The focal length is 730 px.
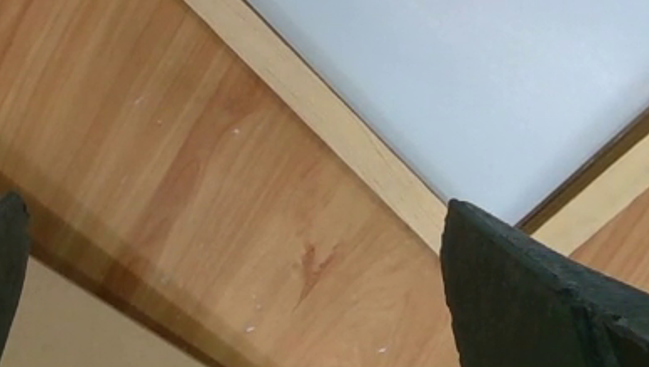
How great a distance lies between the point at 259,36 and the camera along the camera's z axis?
0.254 metres

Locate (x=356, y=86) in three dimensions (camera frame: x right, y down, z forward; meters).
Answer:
(0.011, -0.036, 0.271)

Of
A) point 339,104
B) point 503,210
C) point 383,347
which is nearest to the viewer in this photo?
point 339,104

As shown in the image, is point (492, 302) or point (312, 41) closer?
point (492, 302)

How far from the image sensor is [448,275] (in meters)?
0.149

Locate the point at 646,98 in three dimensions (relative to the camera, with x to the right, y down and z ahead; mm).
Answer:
(114, -31, 273)

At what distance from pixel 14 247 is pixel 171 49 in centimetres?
15.5

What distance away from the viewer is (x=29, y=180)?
0.288m

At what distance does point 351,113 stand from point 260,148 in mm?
44

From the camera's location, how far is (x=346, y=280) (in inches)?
11.71

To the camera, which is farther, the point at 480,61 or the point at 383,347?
the point at 383,347

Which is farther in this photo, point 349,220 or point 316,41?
point 349,220

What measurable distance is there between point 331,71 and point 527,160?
7.9 centimetres

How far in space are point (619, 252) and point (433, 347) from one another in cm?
8.0

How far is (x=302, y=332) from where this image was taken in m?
0.303

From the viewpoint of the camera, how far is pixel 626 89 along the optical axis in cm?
27.2

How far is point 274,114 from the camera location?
0.924 ft

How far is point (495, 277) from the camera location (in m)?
0.124

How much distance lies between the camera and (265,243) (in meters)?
0.294

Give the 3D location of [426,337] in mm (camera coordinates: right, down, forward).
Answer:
(40, 61, 303)

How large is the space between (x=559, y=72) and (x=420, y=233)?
0.077 meters

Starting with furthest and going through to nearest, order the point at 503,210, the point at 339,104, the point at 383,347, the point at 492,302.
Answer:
the point at 383,347
the point at 503,210
the point at 339,104
the point at 492,302
